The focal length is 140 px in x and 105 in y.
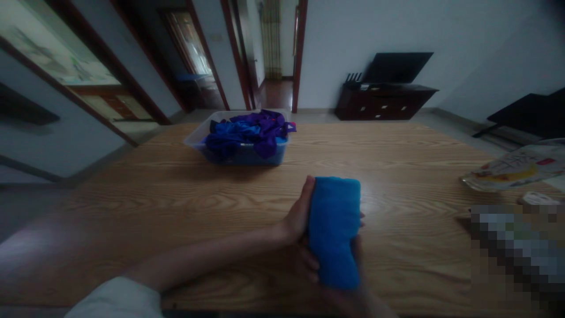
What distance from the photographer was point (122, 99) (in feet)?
6.91

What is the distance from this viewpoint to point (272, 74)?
4.94 meters

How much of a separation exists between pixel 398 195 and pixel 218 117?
27.42 inches

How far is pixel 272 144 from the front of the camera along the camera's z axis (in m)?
0.35

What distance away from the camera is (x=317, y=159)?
1.655 feet

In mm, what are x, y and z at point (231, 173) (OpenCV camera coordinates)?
(-162, 67, 453)

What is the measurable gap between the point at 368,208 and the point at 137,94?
3033mm

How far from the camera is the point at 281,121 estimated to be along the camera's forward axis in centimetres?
49.9

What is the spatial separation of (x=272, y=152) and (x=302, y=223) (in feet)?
0.73

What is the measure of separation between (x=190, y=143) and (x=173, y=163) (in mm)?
177

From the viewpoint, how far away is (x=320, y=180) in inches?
8.10

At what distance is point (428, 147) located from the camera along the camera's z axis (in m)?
0.56

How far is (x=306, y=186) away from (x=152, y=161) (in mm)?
568

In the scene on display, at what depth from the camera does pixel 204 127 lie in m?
0.47

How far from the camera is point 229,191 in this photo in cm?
39.7

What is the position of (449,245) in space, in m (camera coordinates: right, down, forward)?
(0.352, 0.241, 0.280)

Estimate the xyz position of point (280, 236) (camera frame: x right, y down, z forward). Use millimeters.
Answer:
(1, 153, 198)
